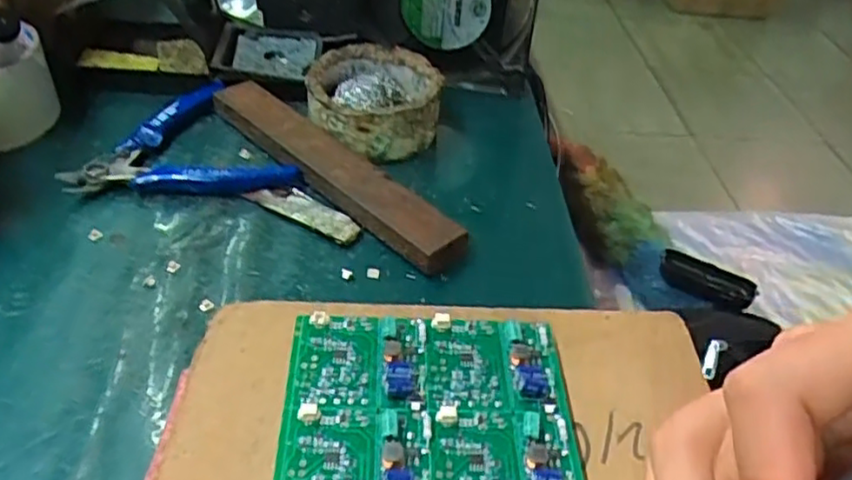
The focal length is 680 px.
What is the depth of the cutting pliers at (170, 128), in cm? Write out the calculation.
Opposite edges: (55, 175), (303, 173)
Physical size across the line of sight: about 15.2 cm
Size in pixels = sqrt((303 - 55)^2 + (175 - 173)^2) = 248 px
Distance from the camera = focal length * physical size / size in pixels = 680 * 15.2 / 248 = 41.7 cm
